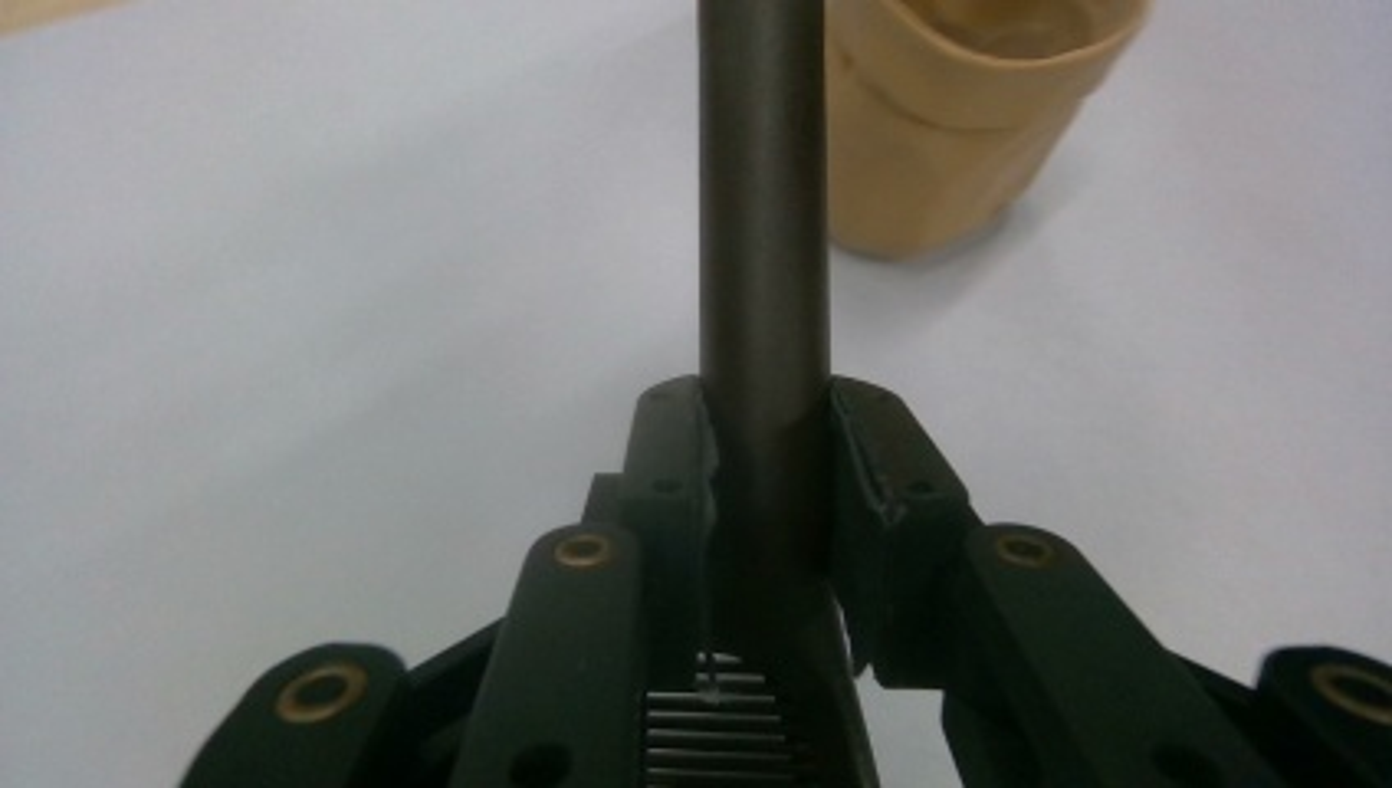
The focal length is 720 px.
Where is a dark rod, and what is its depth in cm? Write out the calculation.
Pixel: (766, 356)
Edge pixels: (700, 287), (825, 287)
Size in the image = 825 - 700 = 125 px
True size ≈ 1.5 cm
Distance = focal length * true size / size in the image = 720 * 1.5 / 125 = 8.6 cm
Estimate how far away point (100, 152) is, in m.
0.194
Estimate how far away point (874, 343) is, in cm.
21.0
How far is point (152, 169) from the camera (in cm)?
19.5
